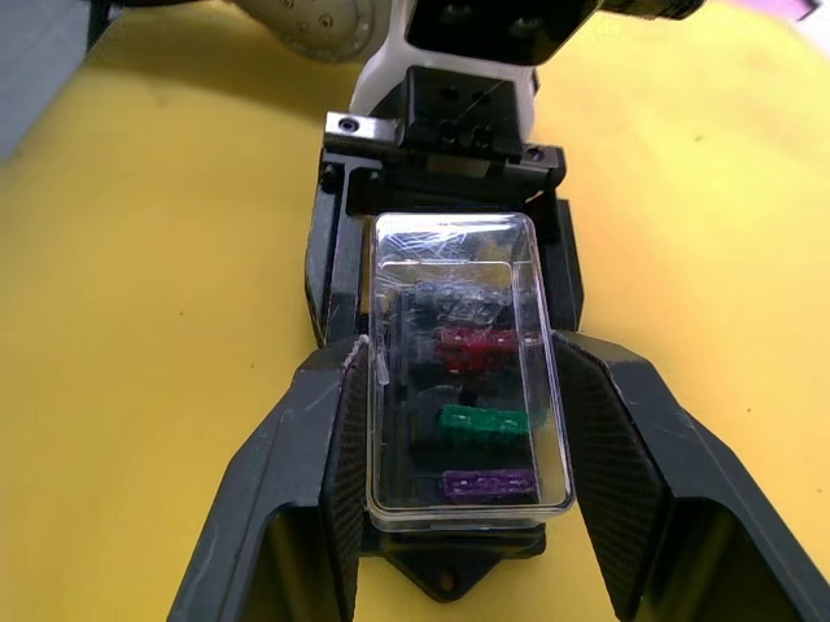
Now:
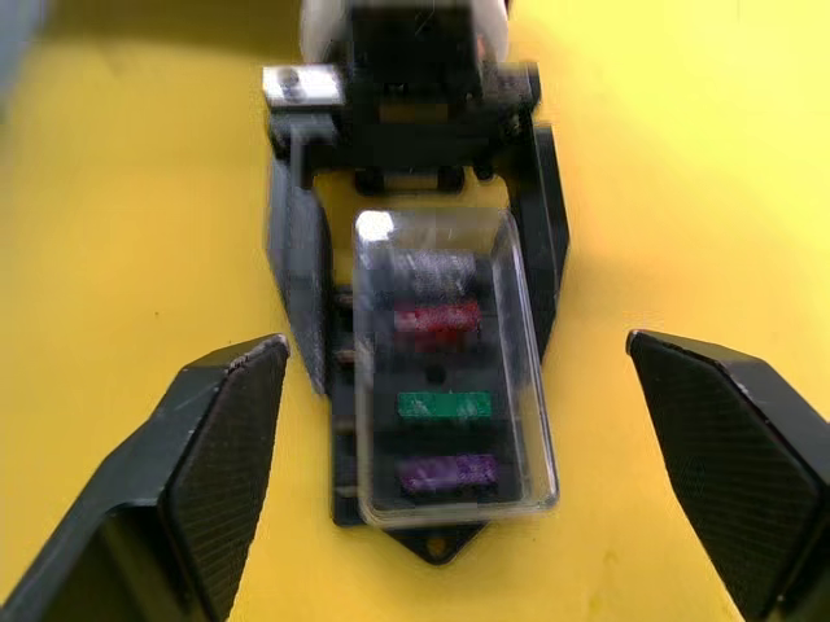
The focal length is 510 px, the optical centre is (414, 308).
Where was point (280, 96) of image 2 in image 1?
[338, 135]
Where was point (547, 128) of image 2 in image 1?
[566, 201]
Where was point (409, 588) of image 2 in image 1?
out of view
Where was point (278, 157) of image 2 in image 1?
[319, 191]
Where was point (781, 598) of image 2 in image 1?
on the gripper
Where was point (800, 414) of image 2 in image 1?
on the gripper
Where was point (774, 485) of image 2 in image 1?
on the gripper
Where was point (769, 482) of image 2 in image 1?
on the gripper
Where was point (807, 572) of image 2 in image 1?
on the gripper
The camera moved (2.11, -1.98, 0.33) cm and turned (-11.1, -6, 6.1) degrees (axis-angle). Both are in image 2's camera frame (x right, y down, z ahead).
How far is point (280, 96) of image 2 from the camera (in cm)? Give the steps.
Match in image 1: (338, 135)
Lens distortion: small
Without the rotation = (338, 135) rotated by (11.1, 6, -6.1) degrees = (363, 26)
Disparity in x = 363 - 280 = 83 px
Pixels from centre = 363 - 414 = -51 px
Depth = (focal length · move right - pixels from centre · move ahead) / disparity = (510 · 2.11 - (-51) · 0.33) / 83 = (1076.1 - (-16.83)) / 83 = 1092.93 / 83 = 13.2 cm
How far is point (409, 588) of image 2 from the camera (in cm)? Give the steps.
Match in image 1: out of view, so can't triangulate
Estimated depth ≈ 12.2 cm
